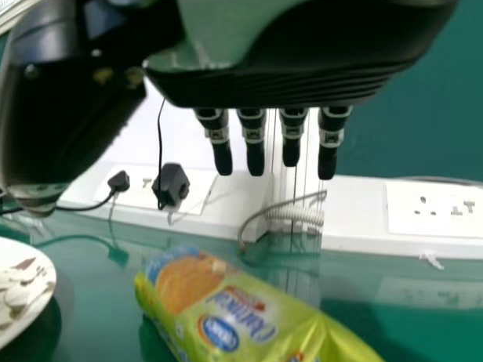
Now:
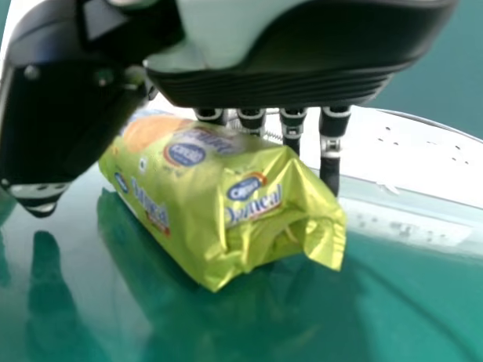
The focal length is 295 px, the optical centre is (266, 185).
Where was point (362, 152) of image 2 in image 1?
[400, 228]
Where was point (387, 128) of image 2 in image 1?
[422, 198]
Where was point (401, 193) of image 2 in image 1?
[445, 265]
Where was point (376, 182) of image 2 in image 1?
[418, 257]
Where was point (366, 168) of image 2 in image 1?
[407, 245]
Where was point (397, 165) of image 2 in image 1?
[437, 236]
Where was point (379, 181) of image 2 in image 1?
[420, 255]
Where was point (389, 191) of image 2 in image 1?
[433, 266]
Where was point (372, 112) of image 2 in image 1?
[405, 183]
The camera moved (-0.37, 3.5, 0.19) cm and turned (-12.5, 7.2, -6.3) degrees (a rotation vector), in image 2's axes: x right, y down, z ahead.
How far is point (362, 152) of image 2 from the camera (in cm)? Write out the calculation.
Match in image 1: (400, 228)
Lens distortion: too large to triangulate
Estimated depth ~ 38.2 cm
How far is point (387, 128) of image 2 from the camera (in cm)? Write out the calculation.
Match in image 1: (422, 198)
Lens distortion: too large to triangulate
Estimated depth ~ 40.0 cm
